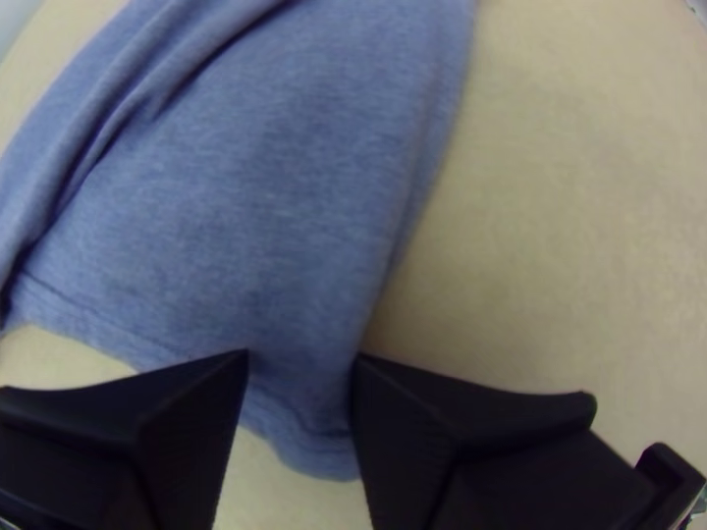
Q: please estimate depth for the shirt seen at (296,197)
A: about 4.3 inches
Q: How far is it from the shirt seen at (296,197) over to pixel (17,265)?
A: about 6.3 inches
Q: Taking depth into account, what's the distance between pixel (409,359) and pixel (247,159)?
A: about 3.5 inches
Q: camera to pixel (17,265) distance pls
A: about 4.5 inches
